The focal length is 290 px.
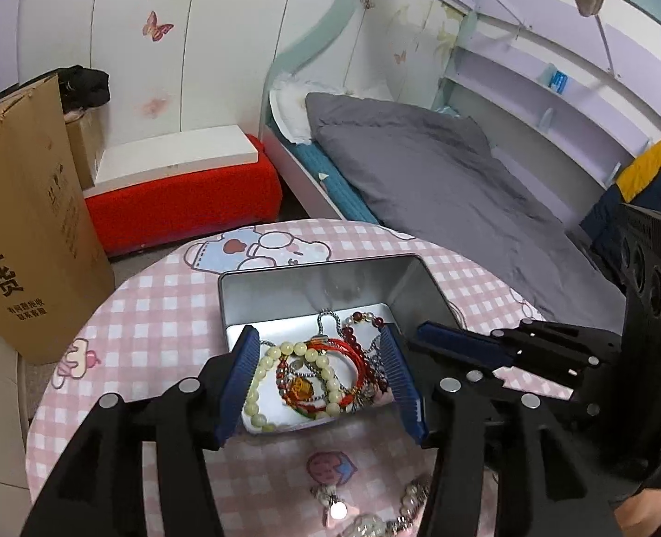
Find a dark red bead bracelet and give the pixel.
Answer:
[358, 336]

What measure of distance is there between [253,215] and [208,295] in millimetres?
969

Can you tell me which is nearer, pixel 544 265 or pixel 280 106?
pixel 544 265

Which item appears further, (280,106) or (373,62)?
(373,62)

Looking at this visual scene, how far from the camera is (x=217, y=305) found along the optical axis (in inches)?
8.38

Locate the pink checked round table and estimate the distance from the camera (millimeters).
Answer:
[151, 315], 190 millimeters

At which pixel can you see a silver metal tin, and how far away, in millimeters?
(416, 281), 209 millimeters

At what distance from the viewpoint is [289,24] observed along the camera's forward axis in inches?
34.17

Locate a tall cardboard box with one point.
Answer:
(16, 232)

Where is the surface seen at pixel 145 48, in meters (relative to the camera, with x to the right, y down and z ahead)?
(-0.682, -0.817, 0.658)

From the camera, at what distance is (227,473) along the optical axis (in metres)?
0.136

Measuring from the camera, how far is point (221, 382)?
0.261ft

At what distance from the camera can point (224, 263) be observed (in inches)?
9.44

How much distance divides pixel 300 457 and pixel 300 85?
1319 millimetres

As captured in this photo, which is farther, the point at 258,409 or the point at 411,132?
the point at 411,132

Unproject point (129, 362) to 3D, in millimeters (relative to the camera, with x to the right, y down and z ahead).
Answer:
(-143, 69, 161)

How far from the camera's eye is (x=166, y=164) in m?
0.837

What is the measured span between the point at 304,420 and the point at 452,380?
126 mm

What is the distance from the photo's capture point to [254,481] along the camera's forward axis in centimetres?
13.7

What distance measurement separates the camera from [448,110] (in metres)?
1.534

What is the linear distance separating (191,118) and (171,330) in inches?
45.90
